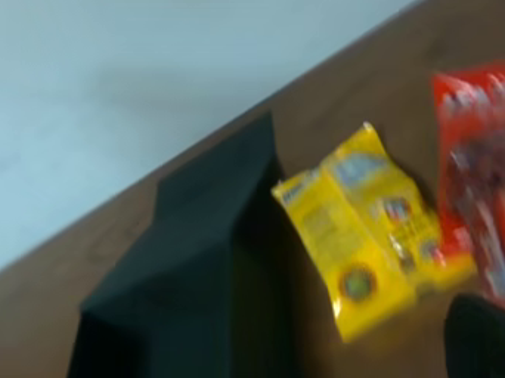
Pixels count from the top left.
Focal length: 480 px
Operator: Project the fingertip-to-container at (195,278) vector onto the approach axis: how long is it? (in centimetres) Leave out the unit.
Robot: 27.5
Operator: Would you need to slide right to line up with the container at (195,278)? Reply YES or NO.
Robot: NO
